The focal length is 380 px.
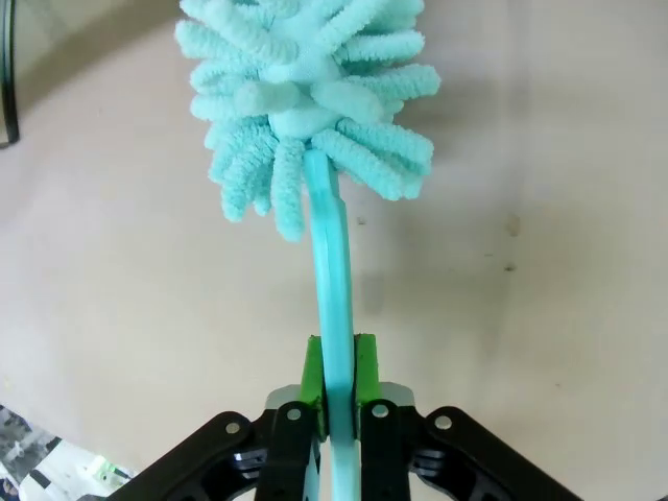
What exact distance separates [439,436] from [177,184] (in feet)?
0.66

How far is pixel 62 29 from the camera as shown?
19.9cm

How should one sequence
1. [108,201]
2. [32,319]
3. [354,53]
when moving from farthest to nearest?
[32,319] > [108,201] > [354,53]

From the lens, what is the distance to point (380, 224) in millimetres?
194

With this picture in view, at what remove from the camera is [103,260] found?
0.850 ft

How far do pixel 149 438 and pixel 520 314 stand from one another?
368 mm

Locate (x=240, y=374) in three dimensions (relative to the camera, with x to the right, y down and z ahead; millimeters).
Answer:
(-67, 84, 259)

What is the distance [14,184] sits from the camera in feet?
0.88

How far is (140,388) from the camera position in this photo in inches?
12.02

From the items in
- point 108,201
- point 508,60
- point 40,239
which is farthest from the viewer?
point 40,239

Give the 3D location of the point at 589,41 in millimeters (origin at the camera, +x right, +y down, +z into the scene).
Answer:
(124, -105, 131)

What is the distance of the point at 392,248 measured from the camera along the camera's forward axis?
19.7cm

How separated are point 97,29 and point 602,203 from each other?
331mm

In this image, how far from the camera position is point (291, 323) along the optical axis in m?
0.23

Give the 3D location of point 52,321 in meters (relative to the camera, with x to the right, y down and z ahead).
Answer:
(-0.296, 0.068, 0.318)

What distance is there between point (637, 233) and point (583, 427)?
141 mm

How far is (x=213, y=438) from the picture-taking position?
8.8cm

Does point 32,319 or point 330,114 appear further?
point 32,319

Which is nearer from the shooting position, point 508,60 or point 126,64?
point 508,60

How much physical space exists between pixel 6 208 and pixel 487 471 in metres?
0.44

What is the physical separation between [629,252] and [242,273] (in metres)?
0.23

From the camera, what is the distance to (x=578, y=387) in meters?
0.20
